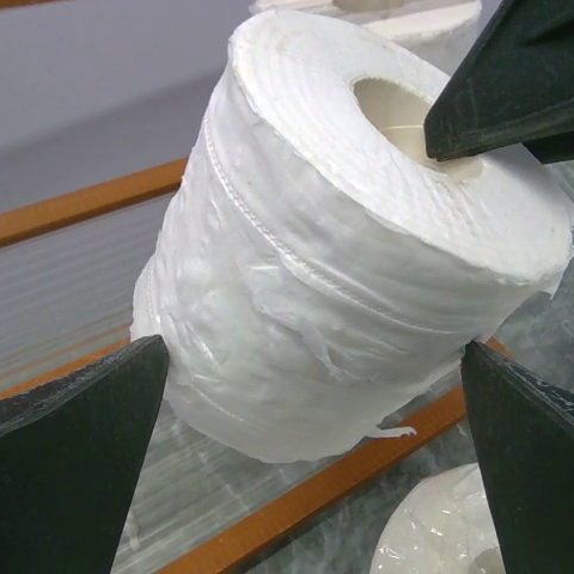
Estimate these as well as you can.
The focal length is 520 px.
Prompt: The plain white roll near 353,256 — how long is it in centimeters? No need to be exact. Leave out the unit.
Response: 13

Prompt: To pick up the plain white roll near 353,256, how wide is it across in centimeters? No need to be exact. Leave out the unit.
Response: 9

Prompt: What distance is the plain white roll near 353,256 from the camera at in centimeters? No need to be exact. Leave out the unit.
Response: 10

